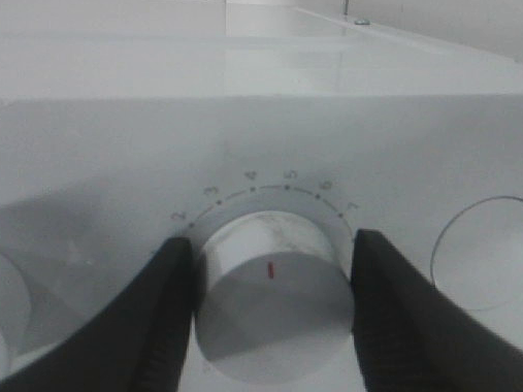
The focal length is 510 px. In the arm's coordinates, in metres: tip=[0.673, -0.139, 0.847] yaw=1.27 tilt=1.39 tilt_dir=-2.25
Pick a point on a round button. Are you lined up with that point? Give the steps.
Round button: at (488, 254)
Going straight down, the gripper lands at: (266, 276)
Gap right in the image ≈ 0.002 m
Gap up in the image ≈ 0.004 m
Image right, in the arm's axes = (cos(yaw), sin(yaw)) = (cos(1.27), sin(1.27)) = (0.296, 0.955)
Image up, in the arm's axes = (-sin(yaw), cos(yaw)) = (-0.955, 0.296)
Move = gap right × image right + gap up × image up = 0.002 × (0.296, 0.955) + 0.004 × (-0.955, 0.296) = (-0.003, 0.003) m
Target = tip + move = (0.673, -0.139) + (-0.003, 0.003) = (0.670, -0.136) m
Distance to move = √((-0.003)² + 0.003²) = 0.004 m
Lined up (within 0.02 m)? 0.004 < 0.02, so yes
